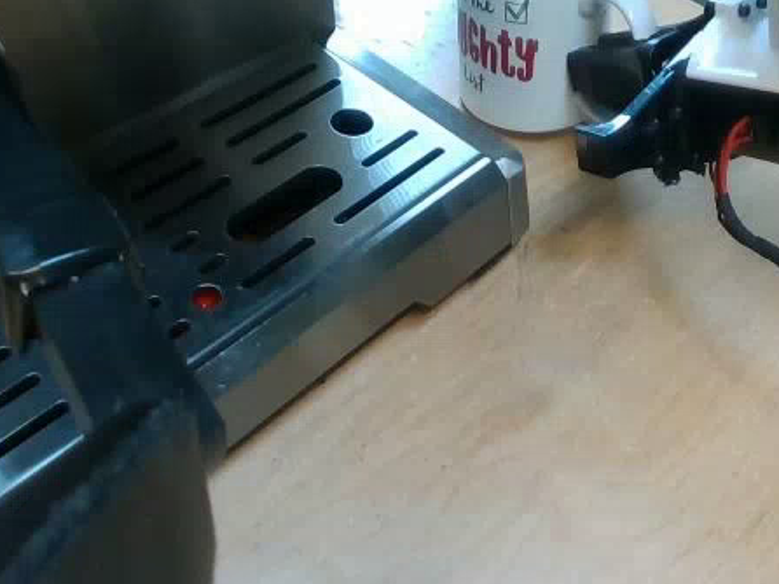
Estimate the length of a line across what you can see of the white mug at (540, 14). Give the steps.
Actual size ≈ 9.8 cm
Edge pixels: (457, 17), (651, 12)
Size in the image = sqrt((651 - 457)^2 + (17 - 12)^2) = 194 px
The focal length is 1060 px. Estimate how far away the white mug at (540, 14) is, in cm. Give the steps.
Depth = focal length * actual size / size in the image = 1060 * 9.8 / 194 = 53.5 cm
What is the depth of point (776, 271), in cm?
52.2
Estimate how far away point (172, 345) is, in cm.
20.1
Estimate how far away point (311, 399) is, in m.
0.426
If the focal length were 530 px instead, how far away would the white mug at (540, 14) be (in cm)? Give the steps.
Depth = focal length * actual size / size in the image = 530 * 9.8 / 194 = 26.8 cm
